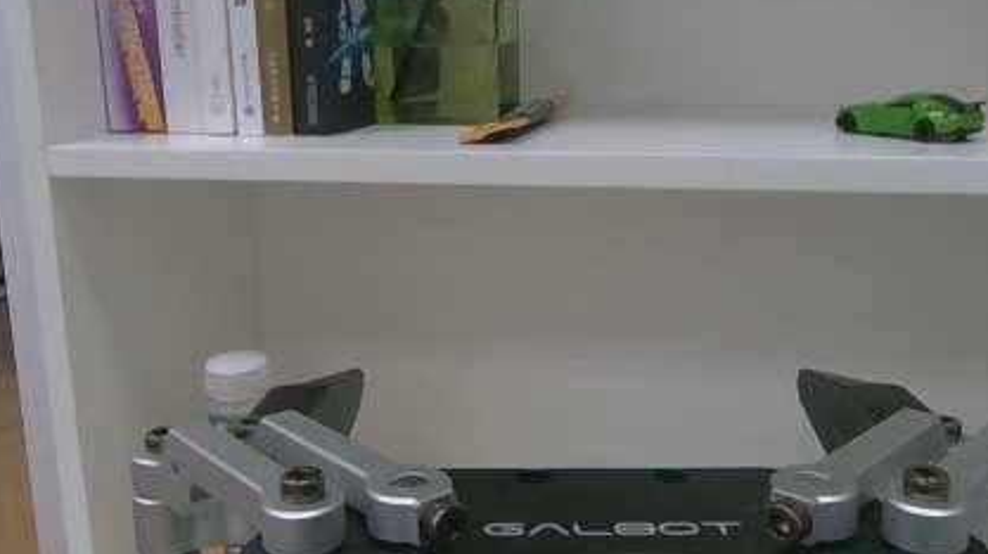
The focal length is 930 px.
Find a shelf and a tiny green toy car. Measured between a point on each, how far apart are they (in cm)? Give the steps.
Shelf: at (721, 159), depth ≈ 47.5 cm
Tiny green toy car: at (910, 117), depth ≈ 50.4 cm
Offset in the image plane ≈ 11.2 cm
Depth offset = 50.4 - 47.5 = 2.9 cm
Total distance = √(offset in the image plane² + depth offset²) = √(11.2² + 2.9²) = 11.6 cm
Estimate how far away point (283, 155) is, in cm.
52.3
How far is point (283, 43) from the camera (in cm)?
56.7
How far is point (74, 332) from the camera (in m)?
0.582
